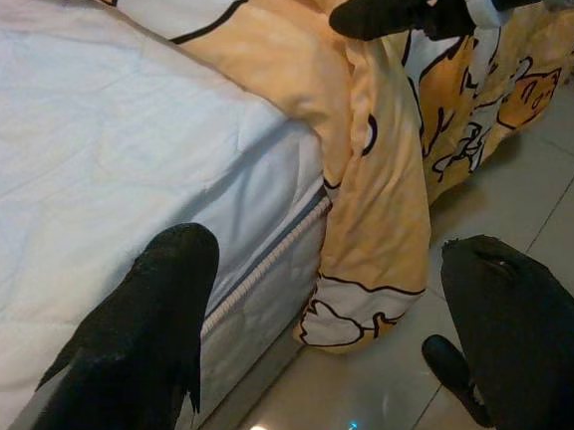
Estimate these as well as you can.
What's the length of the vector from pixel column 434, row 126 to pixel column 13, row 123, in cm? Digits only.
42.6
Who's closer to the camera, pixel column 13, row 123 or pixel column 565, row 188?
pixel column 13, row 123
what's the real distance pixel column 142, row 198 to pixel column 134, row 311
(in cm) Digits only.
25.8
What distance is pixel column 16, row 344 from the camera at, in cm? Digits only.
26.8
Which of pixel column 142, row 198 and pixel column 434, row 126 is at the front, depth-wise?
pixel column 142, row 198
